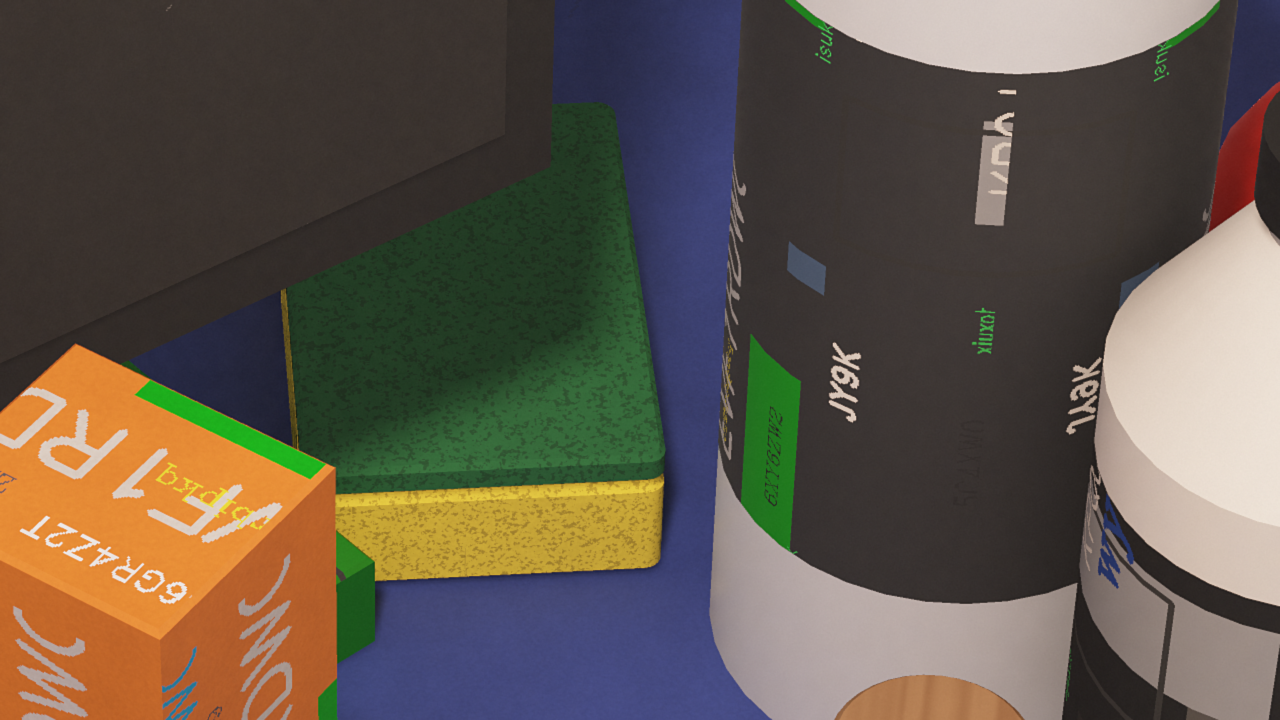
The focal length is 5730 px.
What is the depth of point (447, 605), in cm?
97.1
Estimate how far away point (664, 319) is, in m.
1.027
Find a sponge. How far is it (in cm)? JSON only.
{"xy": [491, 379], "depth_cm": 97.2}
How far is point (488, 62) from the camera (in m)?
0.835
